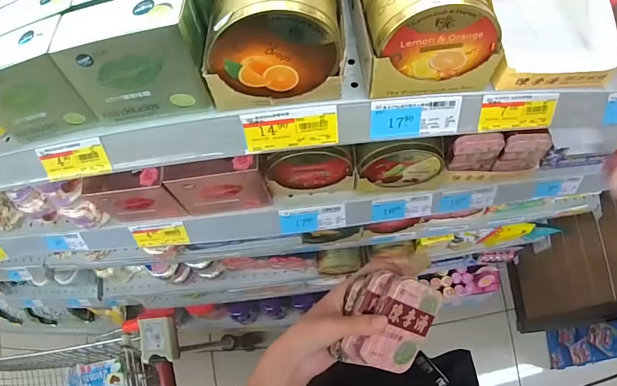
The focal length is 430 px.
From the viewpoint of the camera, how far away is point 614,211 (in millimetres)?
892

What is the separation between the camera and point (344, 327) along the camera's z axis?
0.396 meters

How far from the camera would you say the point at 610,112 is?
34.6 centimetres

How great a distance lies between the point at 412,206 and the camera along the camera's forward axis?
1.776 ft

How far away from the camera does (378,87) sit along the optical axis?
0.321 meters

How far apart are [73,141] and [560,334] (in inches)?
65.86

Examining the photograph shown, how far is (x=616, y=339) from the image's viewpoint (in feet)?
3.325

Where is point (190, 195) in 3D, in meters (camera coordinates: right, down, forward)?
(-0.137, 0.003, 0.477)

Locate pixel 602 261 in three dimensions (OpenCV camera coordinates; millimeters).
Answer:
(790, 194, 953)

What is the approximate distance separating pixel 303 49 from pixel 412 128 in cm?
13.0

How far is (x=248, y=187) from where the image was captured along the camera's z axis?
1.595ft

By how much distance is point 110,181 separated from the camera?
1.455ft

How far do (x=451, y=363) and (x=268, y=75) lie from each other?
497 mm

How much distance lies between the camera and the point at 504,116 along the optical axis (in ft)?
1.181

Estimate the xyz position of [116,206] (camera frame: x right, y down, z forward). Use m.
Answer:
(-0.237, 0.017, 0.487)

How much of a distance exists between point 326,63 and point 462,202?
32.5 centimetres

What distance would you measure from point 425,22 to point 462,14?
0.088ft
